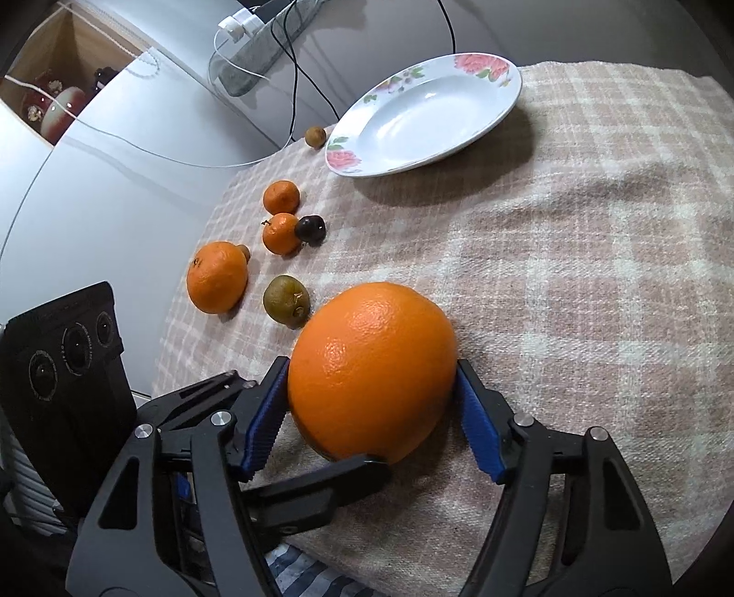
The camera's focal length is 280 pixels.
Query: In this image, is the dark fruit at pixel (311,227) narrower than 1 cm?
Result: no
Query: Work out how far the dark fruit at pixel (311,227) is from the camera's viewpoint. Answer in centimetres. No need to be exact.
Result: 22 cm
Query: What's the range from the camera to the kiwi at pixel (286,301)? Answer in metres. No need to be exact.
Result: 0.18 m
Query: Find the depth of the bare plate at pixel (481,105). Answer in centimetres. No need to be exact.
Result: 17 cm
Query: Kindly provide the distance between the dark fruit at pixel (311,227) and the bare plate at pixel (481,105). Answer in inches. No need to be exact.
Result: 7 in
